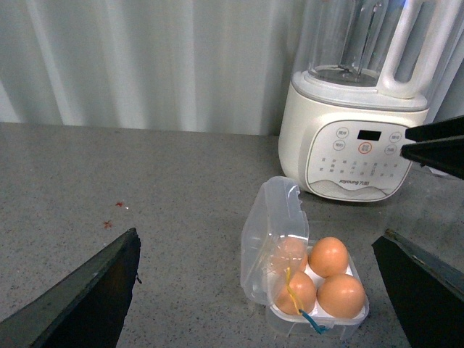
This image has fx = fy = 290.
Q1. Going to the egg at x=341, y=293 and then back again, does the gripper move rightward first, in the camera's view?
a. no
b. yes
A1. b

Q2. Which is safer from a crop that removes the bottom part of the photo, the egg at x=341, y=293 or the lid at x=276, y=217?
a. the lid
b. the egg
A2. a

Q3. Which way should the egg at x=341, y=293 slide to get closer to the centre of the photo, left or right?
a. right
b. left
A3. b

